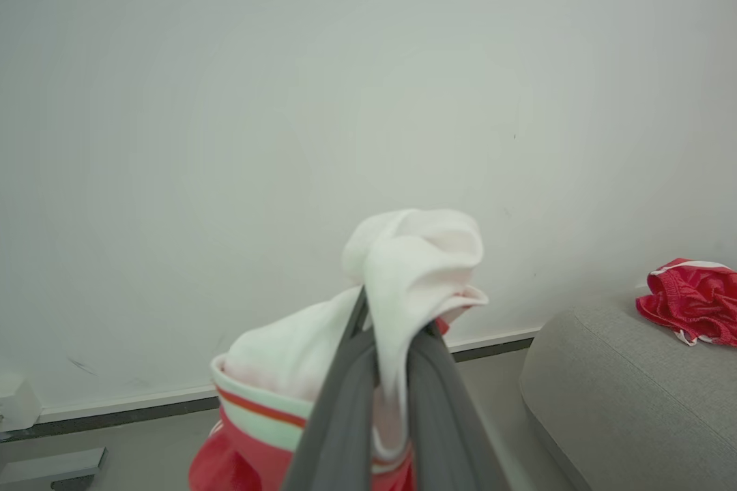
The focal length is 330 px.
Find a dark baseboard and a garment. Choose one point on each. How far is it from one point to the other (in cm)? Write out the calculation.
Dark baseboard: pixel (99, 421), depth ≈ 69.1 cm
Garment: pixel (705, 304), depth ≈ 50.0 cm
Difference in the image plane ≈ 114.9 cm
Depth difference = 69.1 - 50.0 = 19.1 cm
Distance = √(difference in the image plane² + depth difference²) = √(114.9² + 19.1²) = 116.5 cm
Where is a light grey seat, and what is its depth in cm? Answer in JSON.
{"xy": [666, 414], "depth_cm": 44.2}
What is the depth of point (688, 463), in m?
0.404
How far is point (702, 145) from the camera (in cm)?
83.3
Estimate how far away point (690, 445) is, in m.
0.408
